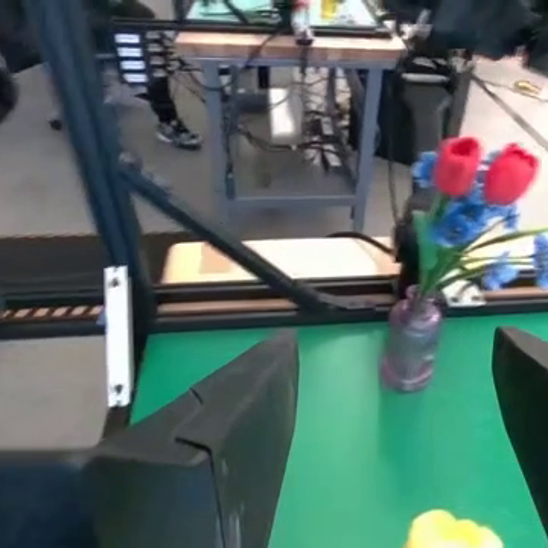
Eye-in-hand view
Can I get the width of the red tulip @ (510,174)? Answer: 4.1 centimetres
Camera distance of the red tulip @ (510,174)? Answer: 33.7 centimetres
